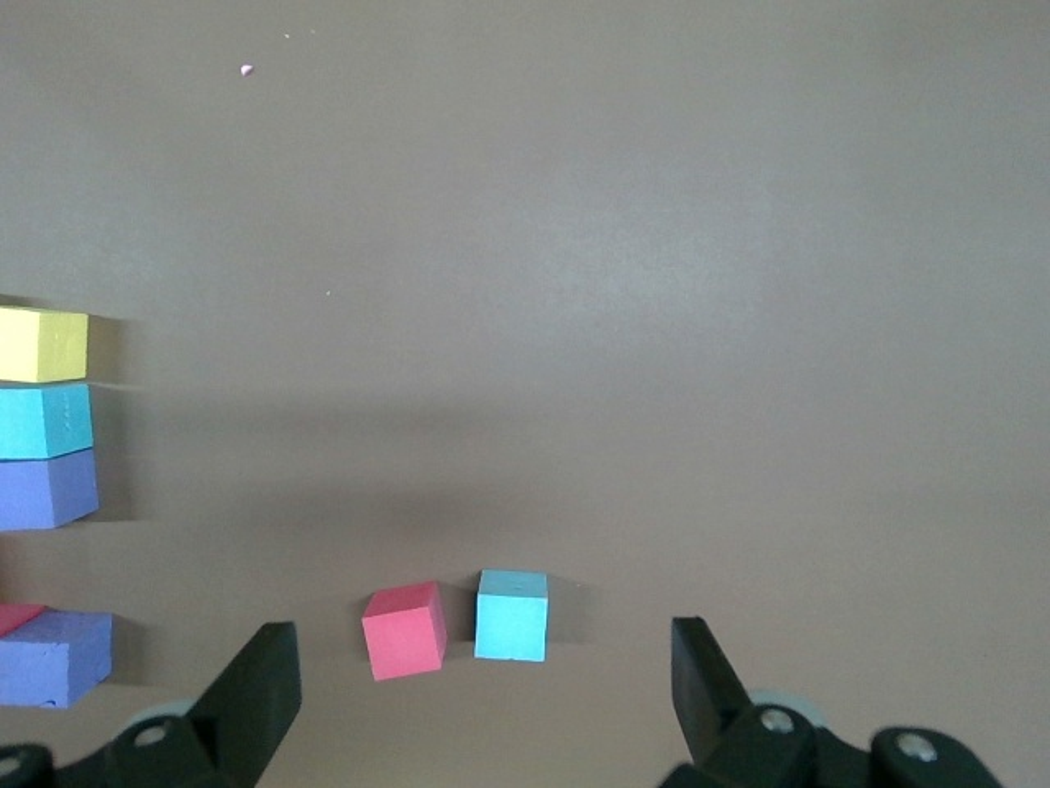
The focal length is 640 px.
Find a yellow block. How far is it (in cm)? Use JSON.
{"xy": [41, 340], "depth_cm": 51.6}
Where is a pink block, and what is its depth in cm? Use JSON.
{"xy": [402, 623], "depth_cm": 54.9}
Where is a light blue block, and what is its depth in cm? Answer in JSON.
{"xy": [512, 598], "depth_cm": 55.1}
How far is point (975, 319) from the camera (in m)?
0.580
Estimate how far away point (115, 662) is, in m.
0.608
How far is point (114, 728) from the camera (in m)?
0.616
